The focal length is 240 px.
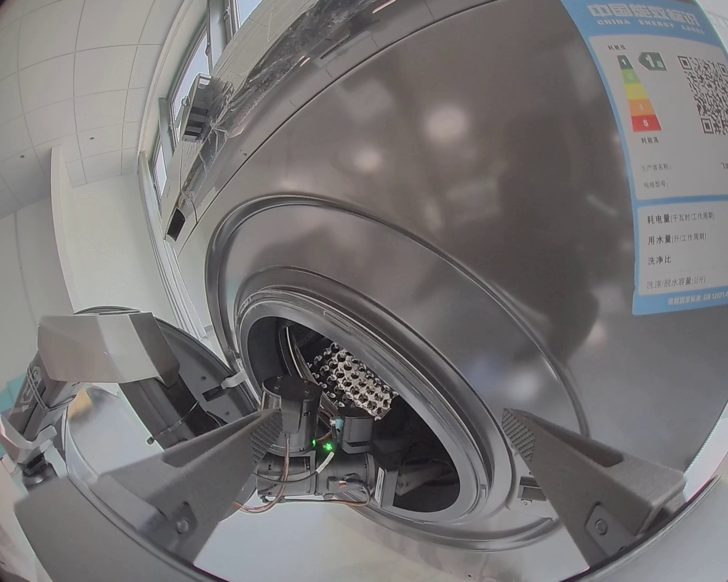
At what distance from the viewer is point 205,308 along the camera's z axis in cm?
32.6

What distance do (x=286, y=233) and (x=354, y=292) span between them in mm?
57

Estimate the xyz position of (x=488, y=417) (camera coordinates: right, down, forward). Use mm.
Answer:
(67, 70, 109)

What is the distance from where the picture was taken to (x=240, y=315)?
0.809ft

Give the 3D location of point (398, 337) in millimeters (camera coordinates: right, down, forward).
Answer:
(18, 25, 125)

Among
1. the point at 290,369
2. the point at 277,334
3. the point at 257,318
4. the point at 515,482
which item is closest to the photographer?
the point at 515,482

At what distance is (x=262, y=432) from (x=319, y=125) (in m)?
0.13

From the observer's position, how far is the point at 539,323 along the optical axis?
72mm

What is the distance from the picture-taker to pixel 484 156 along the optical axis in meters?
0.06

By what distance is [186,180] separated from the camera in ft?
0.63

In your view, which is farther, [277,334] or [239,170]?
[277,334]

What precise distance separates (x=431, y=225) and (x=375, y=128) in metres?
0.04

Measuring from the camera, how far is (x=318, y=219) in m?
0.12

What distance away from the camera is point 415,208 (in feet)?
0.28

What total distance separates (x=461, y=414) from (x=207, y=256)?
283 millimetres

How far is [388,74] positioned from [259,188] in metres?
0.10

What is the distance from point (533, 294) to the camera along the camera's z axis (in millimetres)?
71

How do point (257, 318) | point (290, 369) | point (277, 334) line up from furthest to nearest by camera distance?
point (290, 369)
point (277, 334)
point (257, 318)

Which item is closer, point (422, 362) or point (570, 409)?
point (570, 409)

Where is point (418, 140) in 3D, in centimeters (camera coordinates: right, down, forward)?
(1.8, -5.4, 7.4)

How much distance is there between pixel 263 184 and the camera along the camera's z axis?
5.27 inches

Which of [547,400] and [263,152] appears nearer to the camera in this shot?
[547,400]

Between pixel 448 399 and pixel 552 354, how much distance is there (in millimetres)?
65
